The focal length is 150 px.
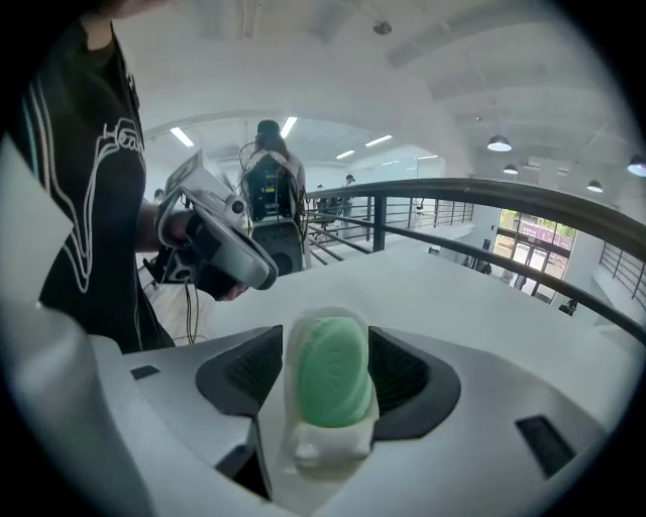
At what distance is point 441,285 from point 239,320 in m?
0.457

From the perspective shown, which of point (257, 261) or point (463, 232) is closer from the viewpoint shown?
point (257, 261)

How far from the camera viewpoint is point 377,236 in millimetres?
951

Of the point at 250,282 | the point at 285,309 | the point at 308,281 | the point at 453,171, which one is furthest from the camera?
the point at 453,171

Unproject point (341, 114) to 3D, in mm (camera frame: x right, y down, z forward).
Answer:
(334, -2503, 2114)

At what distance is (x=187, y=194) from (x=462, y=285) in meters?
0.551

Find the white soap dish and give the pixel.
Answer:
[323, 447]

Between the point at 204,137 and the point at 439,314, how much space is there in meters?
6.649

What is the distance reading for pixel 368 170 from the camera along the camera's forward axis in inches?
209.88

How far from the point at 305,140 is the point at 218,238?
5814 millimetres

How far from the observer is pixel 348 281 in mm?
373

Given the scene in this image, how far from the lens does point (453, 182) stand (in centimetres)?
43.1

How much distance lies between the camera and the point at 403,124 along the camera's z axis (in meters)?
2.574

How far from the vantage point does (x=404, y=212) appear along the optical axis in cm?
403.4

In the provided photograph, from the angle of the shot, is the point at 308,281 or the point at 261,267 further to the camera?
the point at 308,281

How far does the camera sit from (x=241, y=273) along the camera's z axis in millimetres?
115

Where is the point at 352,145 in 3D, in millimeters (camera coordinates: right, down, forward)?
(1109, -4092, 4886)

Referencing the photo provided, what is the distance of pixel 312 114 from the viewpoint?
6.502ft
